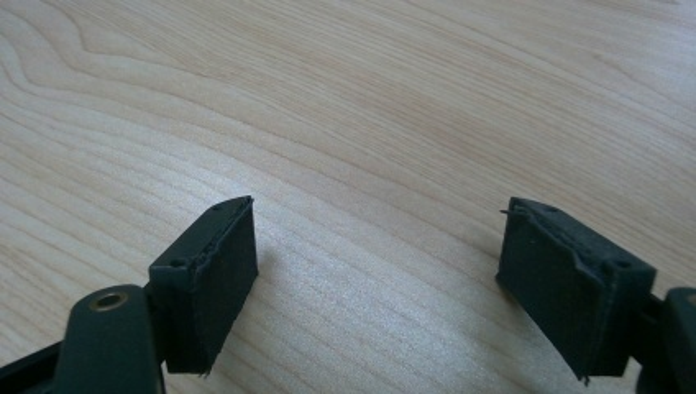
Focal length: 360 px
From where this photo was taken, how far away is the spot at pixel (576, 128)?
Answer:
roughly 13.0 cm
At what distance from the camera does the spot at pixel (299, 302) appear?
Answer:
roughly 10.1 cm
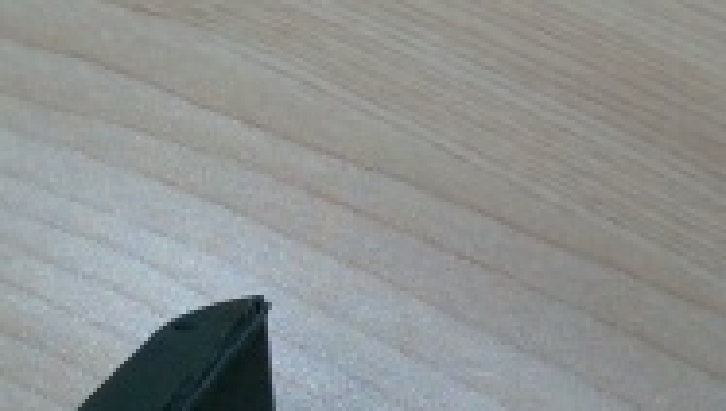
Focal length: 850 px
From where this photo was taken, how far away is the spot at pixel (397, 234)?
Answer:
roughly 12.3 cm
At what distance from the camera does the spot at pixel (704, 129) appear?
Answer:
roughly 12.7 cm
